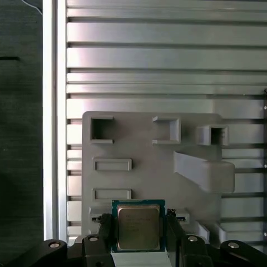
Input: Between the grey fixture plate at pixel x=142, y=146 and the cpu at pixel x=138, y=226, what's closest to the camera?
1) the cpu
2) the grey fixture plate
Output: 1
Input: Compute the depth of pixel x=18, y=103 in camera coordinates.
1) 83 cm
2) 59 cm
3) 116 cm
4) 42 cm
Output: 3
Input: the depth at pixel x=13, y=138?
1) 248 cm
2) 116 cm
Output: 2
